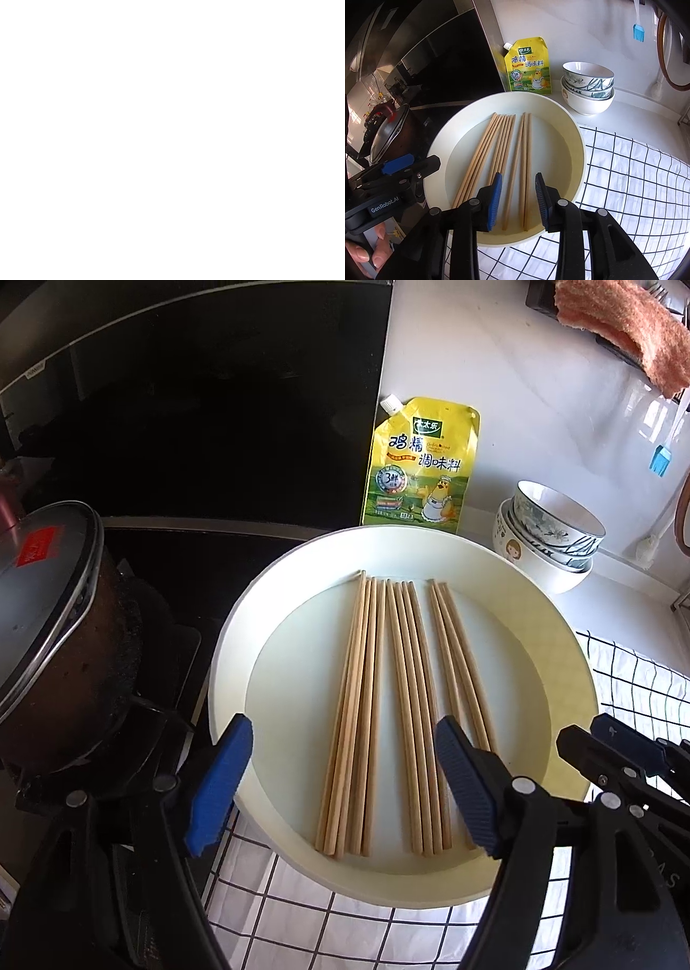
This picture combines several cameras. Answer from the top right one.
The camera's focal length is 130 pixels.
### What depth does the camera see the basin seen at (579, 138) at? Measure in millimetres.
184

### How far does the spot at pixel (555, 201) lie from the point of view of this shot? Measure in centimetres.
8.0

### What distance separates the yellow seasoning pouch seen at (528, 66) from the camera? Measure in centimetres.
32.5

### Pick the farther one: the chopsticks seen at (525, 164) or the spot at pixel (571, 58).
spot at pixel (571, 58)

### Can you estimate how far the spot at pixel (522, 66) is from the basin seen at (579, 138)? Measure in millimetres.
267

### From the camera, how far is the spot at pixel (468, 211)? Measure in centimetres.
6.7

